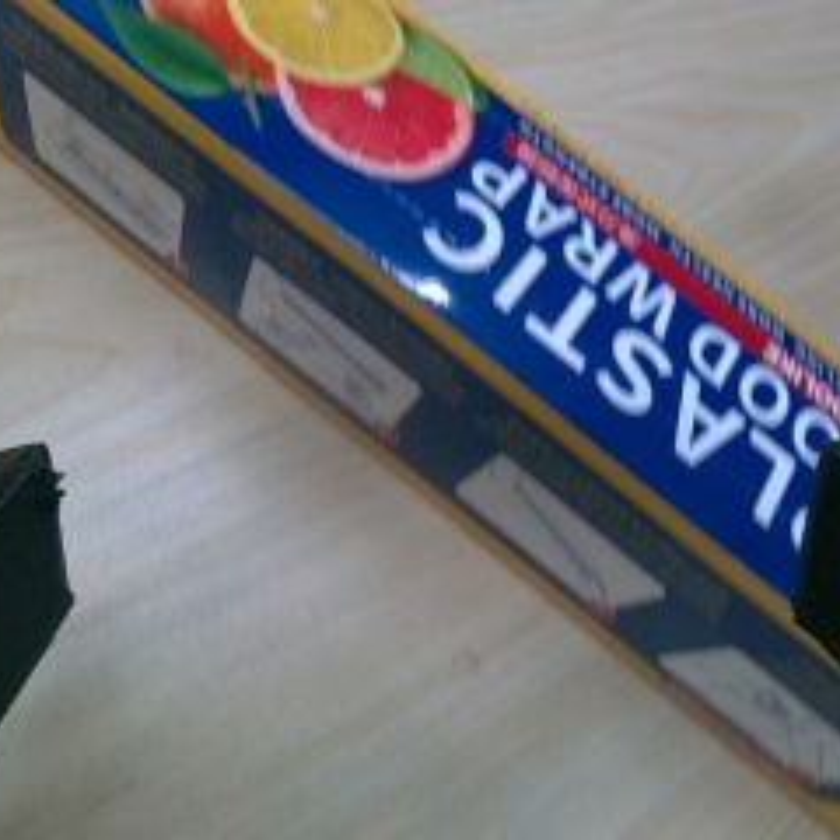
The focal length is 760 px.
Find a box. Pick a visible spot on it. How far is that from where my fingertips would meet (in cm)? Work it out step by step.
Where the fingertips would meet: at (418, 470), depth: about 11.4 cm
Box: at (421, 253), depth: about 12.0 cm
Forward = object depth - fingertip depth = 12.0 - 11.4 = 0.6 cm
Right of the fingertips: about 0.1 cm
Down from the fingertips: about -3.4 cm
Distance = sqrt(forward^2 + right^2 + down^2) = sqrt(0.6^2 + 0.1^2 + (-3.4)^2) = 3.5 cm
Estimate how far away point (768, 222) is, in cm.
23.2
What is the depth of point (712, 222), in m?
0.22
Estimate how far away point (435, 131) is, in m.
0.13
